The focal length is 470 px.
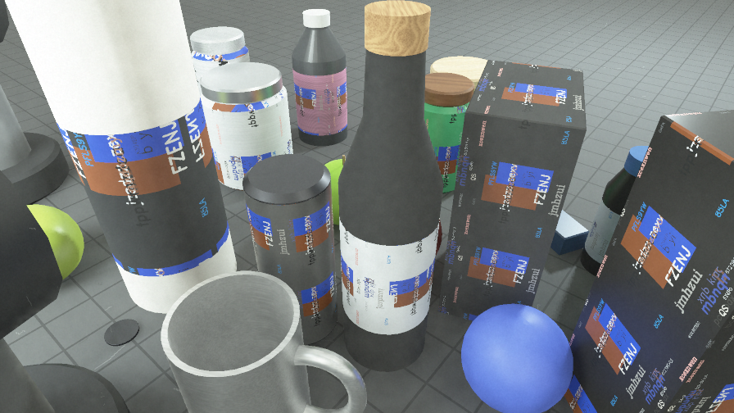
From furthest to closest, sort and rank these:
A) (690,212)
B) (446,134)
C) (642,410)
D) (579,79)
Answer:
(446,134), (579,79), (642,410), (690,212)

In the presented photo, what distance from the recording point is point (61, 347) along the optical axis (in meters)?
0.34

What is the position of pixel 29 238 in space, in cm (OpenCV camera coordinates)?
(-12.4, 1.2, 17.1)

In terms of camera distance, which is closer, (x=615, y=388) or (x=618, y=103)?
(x=615, y=388)

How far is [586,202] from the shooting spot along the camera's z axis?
48.7cm

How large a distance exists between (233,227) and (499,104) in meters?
0.28

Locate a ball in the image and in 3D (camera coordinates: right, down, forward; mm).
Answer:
(517, 359), at (85, 86, 262)

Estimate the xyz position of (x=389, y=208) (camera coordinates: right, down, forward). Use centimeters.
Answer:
(1.2, 0.1, 24.1)

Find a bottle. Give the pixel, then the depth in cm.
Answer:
(319, 82), 53.5 cm

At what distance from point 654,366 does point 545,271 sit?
183 millimetres

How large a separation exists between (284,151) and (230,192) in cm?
7.4

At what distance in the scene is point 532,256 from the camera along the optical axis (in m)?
0.31

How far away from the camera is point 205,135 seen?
1.063 ft

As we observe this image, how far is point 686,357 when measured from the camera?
0.667ft

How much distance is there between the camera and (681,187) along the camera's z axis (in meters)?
0.20

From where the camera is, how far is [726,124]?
0.20m

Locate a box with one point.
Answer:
(510, 183)

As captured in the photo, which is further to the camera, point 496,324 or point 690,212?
point 496,324

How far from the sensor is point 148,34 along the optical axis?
257 mm

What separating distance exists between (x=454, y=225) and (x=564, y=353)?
10.1 centimetres
